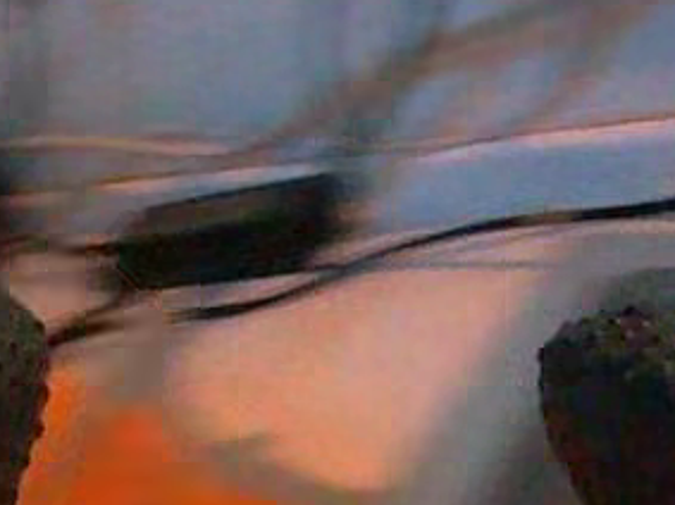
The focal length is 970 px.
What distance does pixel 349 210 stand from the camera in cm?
46.9

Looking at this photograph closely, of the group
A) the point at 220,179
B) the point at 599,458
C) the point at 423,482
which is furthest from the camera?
the point at 220,179

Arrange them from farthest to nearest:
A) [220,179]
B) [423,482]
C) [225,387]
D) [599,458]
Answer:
[220,179] > [225,387] > [423,482] > [599,458]

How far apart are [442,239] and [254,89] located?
124 mm

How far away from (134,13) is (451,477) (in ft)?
1.030

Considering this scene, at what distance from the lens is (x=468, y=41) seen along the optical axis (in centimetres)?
41.8

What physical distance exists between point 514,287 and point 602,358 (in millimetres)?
315

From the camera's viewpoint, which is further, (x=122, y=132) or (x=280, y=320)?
(x=122, y=132)

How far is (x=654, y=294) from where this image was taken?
0.371 metres

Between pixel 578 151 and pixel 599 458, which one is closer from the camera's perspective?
pixel 599 458

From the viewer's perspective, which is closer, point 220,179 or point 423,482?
point 423,482

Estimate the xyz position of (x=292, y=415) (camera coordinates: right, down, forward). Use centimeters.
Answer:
(-1.8, 6.3, 37.4)

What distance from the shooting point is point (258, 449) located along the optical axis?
0.361m

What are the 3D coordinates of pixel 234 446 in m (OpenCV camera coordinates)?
(-0.040, 0.074, 0.367)

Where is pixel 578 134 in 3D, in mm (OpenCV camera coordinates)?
(102, -51, 424)

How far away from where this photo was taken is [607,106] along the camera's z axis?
1.358ft

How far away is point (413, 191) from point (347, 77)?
6.3 cm

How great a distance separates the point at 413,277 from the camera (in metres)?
0.441

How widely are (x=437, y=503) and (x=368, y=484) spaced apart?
1.11 inches

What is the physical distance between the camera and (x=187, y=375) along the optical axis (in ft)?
1.398

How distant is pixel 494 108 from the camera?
433 mm

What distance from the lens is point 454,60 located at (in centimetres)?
42.6

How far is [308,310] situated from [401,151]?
89mm
